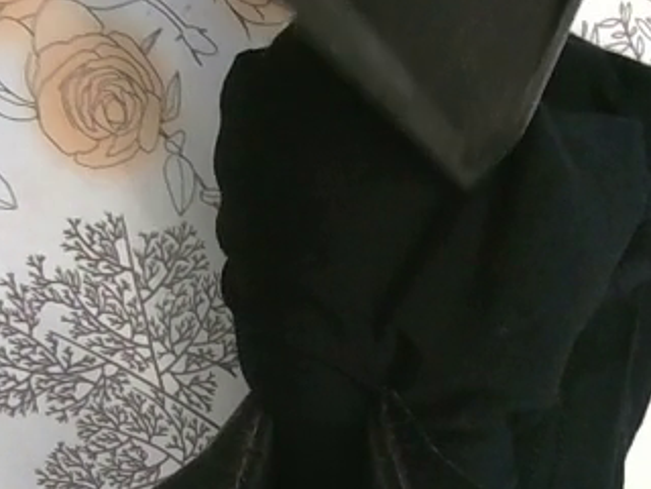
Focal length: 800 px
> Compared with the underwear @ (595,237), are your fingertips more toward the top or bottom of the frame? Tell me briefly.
The fingertips are nearer the bottom of the frame than the underwear @ (595,237).
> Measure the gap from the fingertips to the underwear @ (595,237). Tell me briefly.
Looks like 57 millimetres.
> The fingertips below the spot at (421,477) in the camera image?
No.
